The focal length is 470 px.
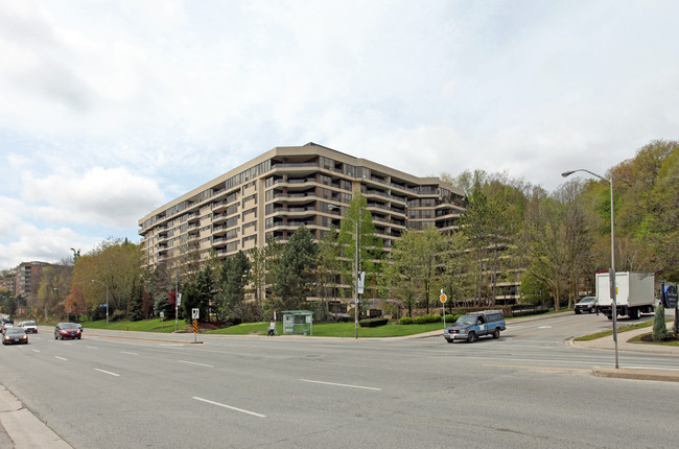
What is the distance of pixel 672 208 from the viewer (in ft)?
91.2

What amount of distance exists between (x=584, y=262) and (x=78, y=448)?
60.2 m

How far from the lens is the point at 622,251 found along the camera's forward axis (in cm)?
5944

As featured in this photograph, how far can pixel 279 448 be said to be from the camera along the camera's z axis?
701 cm

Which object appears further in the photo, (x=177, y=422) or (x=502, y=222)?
(x=502, y=222)

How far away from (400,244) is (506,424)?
145 ft

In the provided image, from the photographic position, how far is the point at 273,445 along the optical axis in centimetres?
718

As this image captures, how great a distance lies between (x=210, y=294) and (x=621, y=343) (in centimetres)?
5810

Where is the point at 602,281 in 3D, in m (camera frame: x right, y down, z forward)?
(18.30, 3.97, 32.66)

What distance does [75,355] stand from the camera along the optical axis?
27.2m

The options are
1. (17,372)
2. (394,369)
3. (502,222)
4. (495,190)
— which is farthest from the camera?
(495,190)

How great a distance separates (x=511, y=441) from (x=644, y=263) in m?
28.3

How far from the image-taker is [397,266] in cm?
5012

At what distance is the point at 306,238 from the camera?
61.0 m

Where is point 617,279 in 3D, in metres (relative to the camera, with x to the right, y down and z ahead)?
(20.28, 4.00, 34.16)

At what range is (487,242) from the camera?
192ft

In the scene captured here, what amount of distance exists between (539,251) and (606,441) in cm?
5385

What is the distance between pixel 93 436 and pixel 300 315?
38796mm

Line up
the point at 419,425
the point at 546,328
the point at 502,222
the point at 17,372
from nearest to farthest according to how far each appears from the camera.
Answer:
the point at 419,425, the point at 17,372, the point at 546,328, the point at 502,222

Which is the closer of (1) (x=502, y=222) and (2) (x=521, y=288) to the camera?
(1) (x=502, y=222)

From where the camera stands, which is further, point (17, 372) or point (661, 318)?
point (661, 318)

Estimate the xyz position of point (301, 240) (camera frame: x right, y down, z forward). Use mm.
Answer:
(-4925, 2091, 60562)

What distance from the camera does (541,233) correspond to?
56.0 metres
